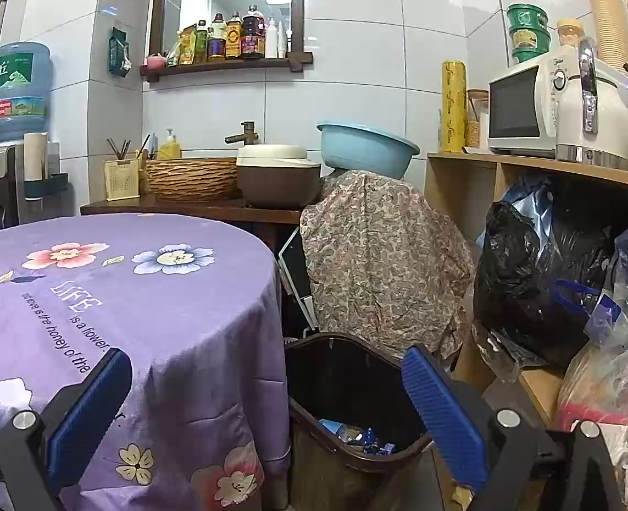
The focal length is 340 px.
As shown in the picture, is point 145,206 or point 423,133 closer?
point 145,206

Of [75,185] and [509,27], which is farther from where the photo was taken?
[75,185]

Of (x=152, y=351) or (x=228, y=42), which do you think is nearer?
(x=152, y=351)

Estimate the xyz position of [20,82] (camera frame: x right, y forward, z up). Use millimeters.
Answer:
(-992, 715, 617)

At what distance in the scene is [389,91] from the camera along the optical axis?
125.3 centimetres

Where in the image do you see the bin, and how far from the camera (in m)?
(354,411), 0.614 m

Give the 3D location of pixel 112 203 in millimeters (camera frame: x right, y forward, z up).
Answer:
(-707, 1034, 188)

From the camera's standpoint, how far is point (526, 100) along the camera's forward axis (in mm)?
674

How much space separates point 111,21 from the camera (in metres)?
0.921

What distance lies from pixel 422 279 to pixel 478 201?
1.667 ft

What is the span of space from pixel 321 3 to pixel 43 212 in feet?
4.559

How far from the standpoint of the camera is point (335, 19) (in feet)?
3.833

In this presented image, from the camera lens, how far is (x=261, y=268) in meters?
0.477

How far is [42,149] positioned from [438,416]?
1.224 meters

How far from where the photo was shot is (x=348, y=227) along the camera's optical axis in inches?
36.85

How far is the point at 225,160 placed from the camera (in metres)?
1.017

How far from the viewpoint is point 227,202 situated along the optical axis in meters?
1.047

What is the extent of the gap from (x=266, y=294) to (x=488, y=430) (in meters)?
0.355
